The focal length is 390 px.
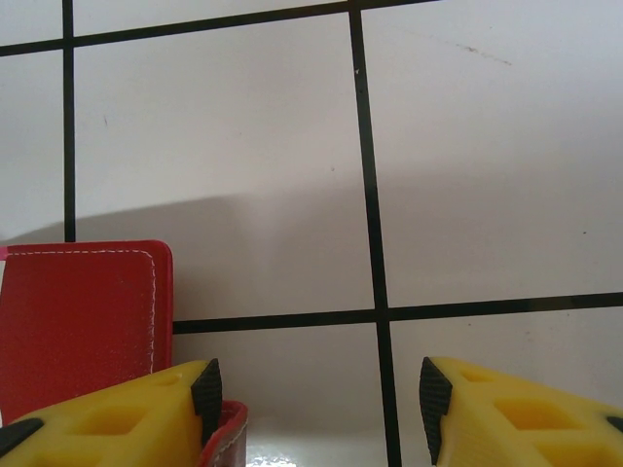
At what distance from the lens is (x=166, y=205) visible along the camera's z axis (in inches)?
4.89

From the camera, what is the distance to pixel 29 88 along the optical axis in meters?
0.133

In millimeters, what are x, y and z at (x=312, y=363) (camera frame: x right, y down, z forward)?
(1, 38, 116)

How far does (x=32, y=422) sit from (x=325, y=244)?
0.080 metres

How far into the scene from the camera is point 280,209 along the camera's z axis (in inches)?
4.75

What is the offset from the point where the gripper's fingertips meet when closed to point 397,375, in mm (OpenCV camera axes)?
(23, 6, 20)

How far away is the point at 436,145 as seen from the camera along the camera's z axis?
0.118m

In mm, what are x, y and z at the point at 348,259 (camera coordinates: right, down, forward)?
(12, 7, 117)

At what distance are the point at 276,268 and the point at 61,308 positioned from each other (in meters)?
0.060

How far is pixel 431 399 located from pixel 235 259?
0.068m

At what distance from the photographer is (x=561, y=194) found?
114 millimetres

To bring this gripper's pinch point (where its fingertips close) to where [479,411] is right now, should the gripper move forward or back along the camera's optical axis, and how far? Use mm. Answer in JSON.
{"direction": "back", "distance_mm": 28}

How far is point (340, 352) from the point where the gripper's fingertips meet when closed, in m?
0.023

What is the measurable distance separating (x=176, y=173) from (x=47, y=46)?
0.222 ft

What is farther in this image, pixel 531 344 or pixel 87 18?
pixel 87 18

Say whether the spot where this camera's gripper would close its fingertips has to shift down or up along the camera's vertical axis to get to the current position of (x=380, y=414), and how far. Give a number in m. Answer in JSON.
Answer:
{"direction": "down", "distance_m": 0.018}

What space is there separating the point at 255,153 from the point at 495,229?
0.254 ft

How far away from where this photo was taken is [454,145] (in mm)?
118

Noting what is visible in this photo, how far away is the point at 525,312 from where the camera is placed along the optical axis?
0.112m

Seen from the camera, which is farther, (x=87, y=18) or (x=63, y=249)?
(x=87, y=18)

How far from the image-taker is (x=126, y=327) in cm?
10.1

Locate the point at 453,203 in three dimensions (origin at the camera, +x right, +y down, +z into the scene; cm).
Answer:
(4.3, -1.0, 11.6)

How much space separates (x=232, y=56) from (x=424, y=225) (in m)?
0.083

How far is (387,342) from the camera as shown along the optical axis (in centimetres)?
11.4
